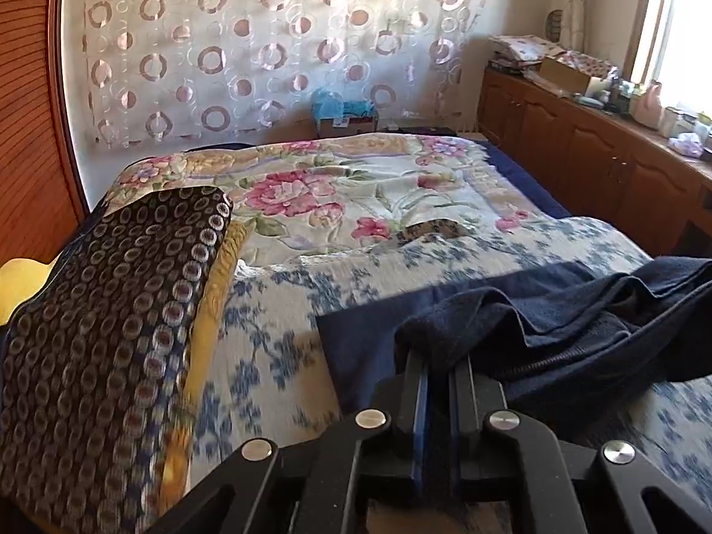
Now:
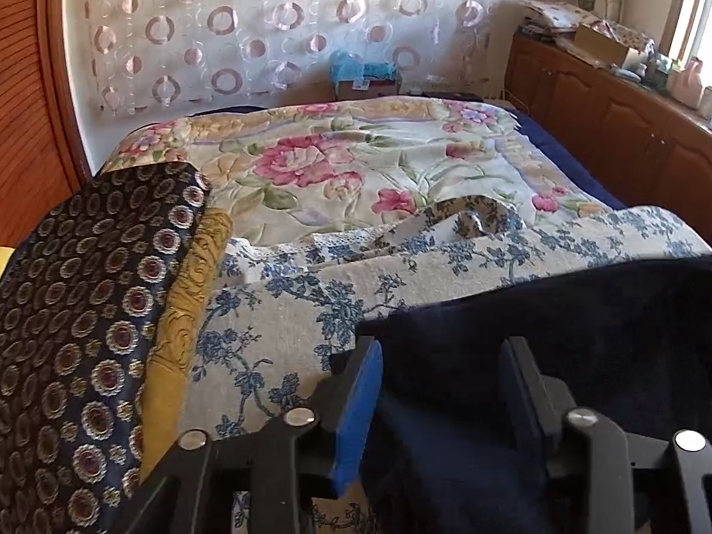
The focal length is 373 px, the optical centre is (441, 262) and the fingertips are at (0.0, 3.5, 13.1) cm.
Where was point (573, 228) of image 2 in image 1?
[506, 235]
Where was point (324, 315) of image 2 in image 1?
[312, 295]
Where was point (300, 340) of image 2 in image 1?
[296, 311]
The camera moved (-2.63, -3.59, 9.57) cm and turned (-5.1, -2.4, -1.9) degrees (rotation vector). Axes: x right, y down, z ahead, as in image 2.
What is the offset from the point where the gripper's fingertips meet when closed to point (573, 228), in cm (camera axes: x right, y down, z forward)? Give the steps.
Same point in image 1: (506, 235)
Lens distortion: too large to triangulate
Depth by eye ≈ 32.4 cm
Right of the camera ≈ 12.1 cm
Down from the camera ≈ -3.1 cm
From the fingertips = (right, down, depth) - fingertips = (12.1, -3.1, 32.4) - (0.0, 3.5, 13.1) = (12.1, -6.6, 19.3) cm
Between the fingers? no
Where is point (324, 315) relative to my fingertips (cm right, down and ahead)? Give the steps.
Same point in image 1: (312, 295)
Lens distortion: small
With the camera's turn undone = (312, 295) rotated by (5.1, 2.4, 1.9) degrees = (329, 258)
Shift in y = 258 - 315 = -57 px
Pixels from centre = 258 - 262 = -4 px
Depth = (focal length × move down - pixels from centre × move ahead) / shift = (373 × (-3.59) - (-4) × 9.57) / (-57) = (-1339.07 - (-38.28)) / (-57) = -1300.79 / (-57) = 22.8 cm
Right of the camera ≈ -7.4 cm
Down from the camera ≈ 3.4 cm
From the fingertips = (right, down, depth) - fingertips = (-7.4, 3.4, 22.8) - (0.0, 3.5, 13.1) = (-7.4, -0.1, 9.7) cm
Between the fingers? no
